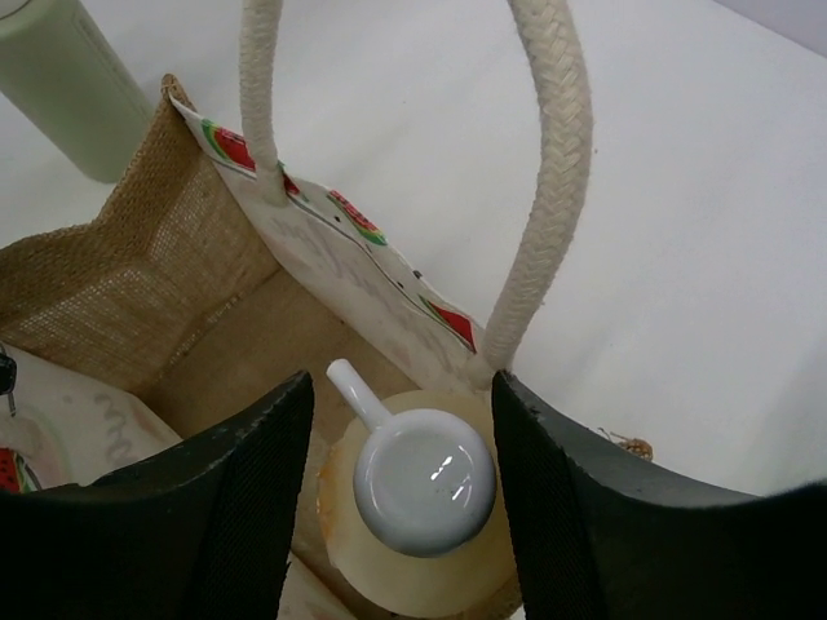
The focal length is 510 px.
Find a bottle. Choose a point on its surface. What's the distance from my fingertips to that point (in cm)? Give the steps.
Where the fingertips would meet: pixel (400, 383), depth ≈ 14.9 cm
Bottle: pixel (65, 78), depth ≈ 29.3 cm
Forward = object depth − fingertip depth = 29.3 − 14.9 = 14.4 cm
Right of the fingertips ≈ -20.0 cm
Down from the fingertips ≈ -15.8 cm
Total distance = √(forward² + right² + down²) = √(14.4² + (-20.0)² + (-15.8)²) = 29.3 cm
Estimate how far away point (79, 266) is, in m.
0.18
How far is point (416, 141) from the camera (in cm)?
37.4
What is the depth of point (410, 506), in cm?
10.2
